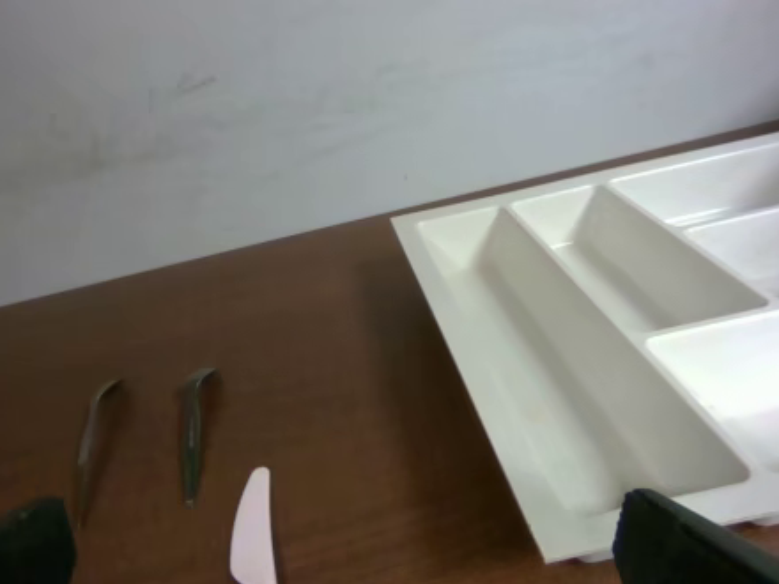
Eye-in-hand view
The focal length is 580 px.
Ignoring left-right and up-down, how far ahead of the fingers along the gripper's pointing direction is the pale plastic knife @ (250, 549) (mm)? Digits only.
140

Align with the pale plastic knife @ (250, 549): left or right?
left

